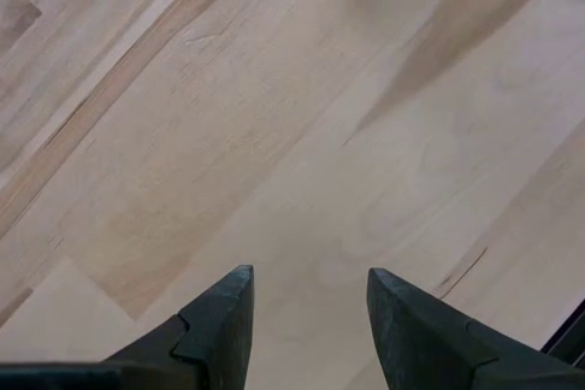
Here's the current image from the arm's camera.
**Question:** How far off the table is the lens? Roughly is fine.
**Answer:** It's 17 centimetres up.

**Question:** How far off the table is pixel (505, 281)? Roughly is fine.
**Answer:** Its height is 0 centimetres.

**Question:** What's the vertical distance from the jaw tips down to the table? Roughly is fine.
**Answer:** The drop is 6 centimetres.

